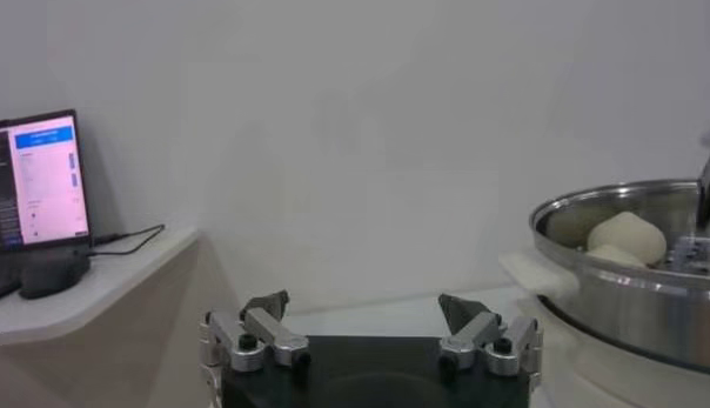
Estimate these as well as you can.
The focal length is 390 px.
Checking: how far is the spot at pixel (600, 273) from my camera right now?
31.3cm.
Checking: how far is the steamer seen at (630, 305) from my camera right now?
29.9cm.
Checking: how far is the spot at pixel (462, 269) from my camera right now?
72.6cm.
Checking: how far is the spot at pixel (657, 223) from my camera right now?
47.3cm.
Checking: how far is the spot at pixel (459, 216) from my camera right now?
70.1cm.
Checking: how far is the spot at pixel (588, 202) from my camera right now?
48.5cm.
